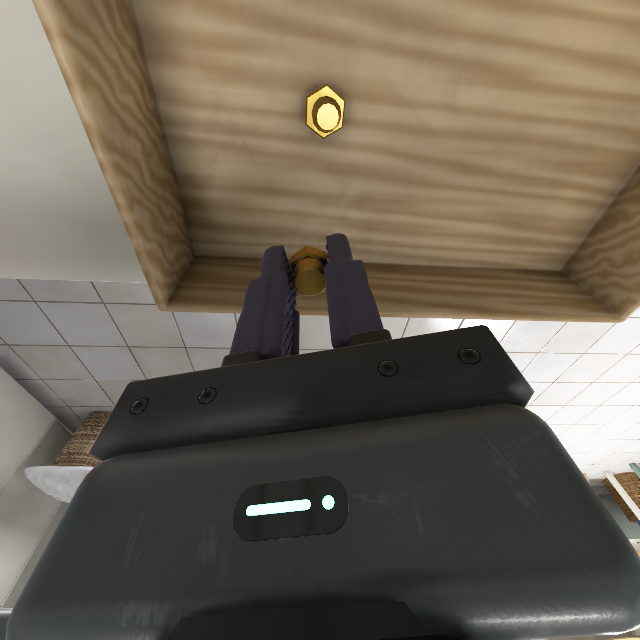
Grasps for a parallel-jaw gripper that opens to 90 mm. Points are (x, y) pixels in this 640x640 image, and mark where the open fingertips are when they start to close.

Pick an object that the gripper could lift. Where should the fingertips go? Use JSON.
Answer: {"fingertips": [[297, 136], [354, 82]]}

